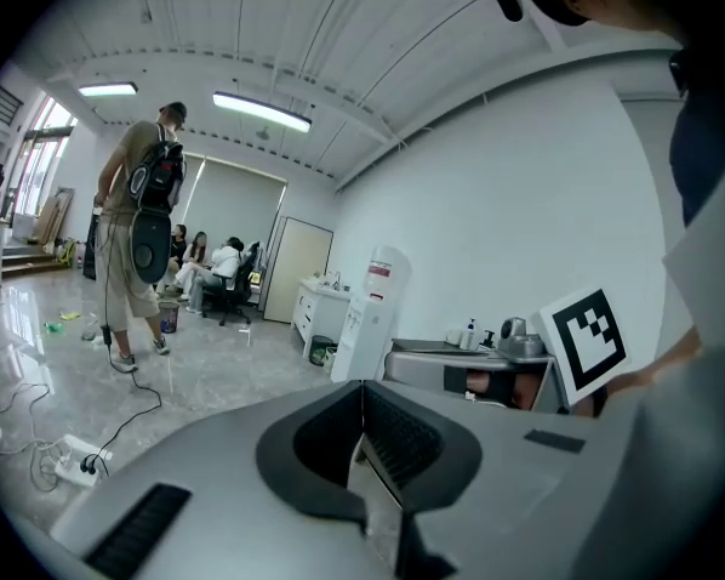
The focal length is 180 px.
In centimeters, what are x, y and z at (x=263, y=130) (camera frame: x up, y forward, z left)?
(209.2, 177.8, 129.2)

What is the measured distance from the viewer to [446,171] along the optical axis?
4.319 ft

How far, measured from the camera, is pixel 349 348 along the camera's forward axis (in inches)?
57.87

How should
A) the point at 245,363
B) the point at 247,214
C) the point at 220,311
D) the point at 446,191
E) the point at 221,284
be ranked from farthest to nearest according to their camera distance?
the point at 247,214 > the point at 220,311 > the point at 221,284 > the point at 245,363 > the point at 446,191

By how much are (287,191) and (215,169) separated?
152.8 cm

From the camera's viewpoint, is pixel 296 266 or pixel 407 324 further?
pixel 296 266

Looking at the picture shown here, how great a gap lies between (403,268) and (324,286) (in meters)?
0.98

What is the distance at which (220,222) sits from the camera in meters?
2.80

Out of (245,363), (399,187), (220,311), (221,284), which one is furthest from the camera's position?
(220,311)

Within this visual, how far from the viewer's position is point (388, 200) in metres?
2.01

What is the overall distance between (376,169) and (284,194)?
1.89 m

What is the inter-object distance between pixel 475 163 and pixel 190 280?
3.85 meters

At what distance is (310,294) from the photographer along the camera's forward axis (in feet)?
7.17

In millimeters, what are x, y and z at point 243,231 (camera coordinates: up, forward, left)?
(1118, 3042, 2261)

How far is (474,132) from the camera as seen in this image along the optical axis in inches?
42.73

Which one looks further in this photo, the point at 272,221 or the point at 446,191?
the point at 272,221

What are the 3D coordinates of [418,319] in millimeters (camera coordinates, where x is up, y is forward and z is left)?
(-220, 1315, -417)

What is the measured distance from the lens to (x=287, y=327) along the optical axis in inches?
111.44

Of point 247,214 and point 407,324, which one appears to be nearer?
point 407,324

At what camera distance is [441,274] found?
122.0 cm

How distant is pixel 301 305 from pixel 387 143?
7.935ft

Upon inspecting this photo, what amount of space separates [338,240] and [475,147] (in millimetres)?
2449

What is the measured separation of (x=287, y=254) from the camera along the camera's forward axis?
3.05 m
